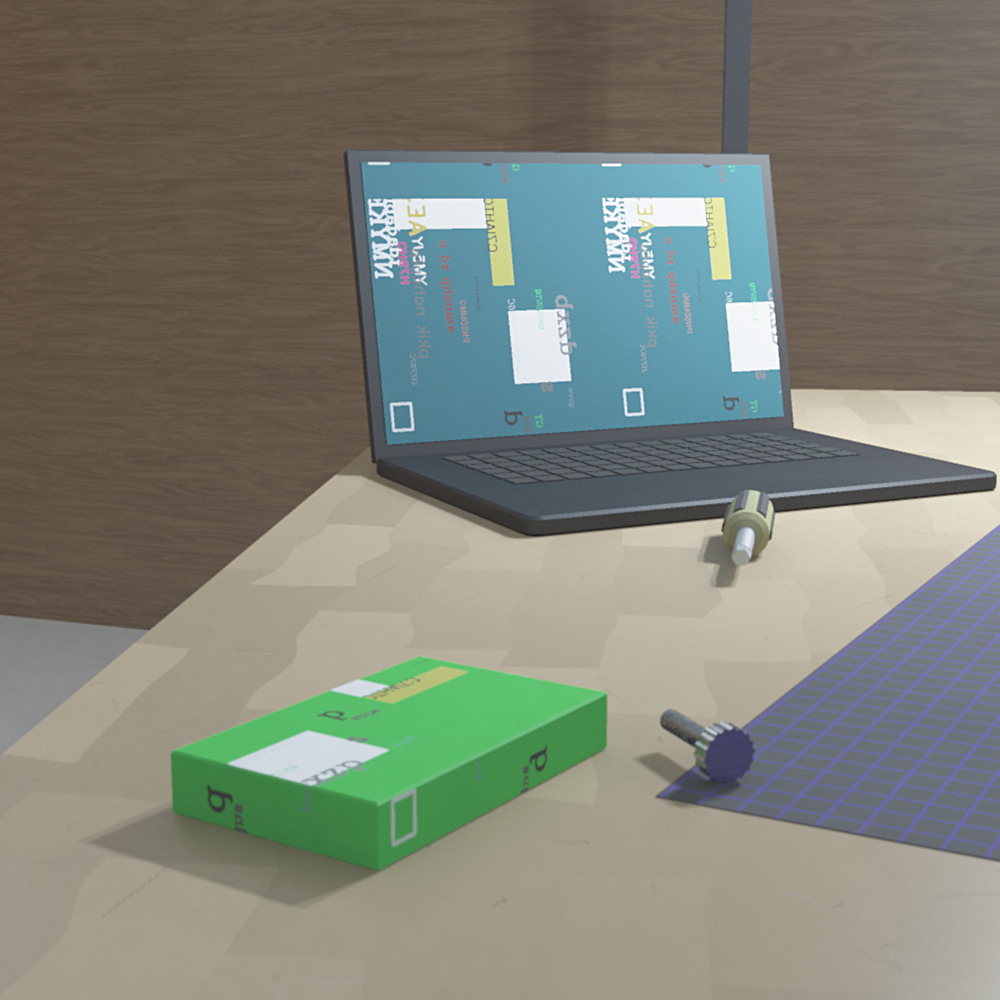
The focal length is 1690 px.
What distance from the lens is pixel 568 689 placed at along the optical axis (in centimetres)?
59.1

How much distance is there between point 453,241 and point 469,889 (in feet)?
2.47

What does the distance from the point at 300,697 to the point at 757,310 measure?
717 millimetres

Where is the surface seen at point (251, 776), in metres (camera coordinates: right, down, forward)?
(-0.075, 0.083, 0.509)

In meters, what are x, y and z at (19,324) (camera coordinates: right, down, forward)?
(-1.074, -0.392, 3.773)

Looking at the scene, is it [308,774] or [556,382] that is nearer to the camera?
[308,774]

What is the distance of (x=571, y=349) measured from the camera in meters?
1.21

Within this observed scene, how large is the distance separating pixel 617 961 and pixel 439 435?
2.458ft

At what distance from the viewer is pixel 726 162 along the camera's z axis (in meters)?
1.27

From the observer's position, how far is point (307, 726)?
0.55 m

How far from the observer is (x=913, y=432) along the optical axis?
4.407 feet

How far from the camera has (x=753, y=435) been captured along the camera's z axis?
4.065ft

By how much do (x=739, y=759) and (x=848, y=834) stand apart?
0.173ft

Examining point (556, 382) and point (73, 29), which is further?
point (73, 29)

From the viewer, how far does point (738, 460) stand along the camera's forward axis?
1.13 m

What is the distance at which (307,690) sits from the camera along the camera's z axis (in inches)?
25.99

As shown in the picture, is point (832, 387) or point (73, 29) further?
point (73, 29)
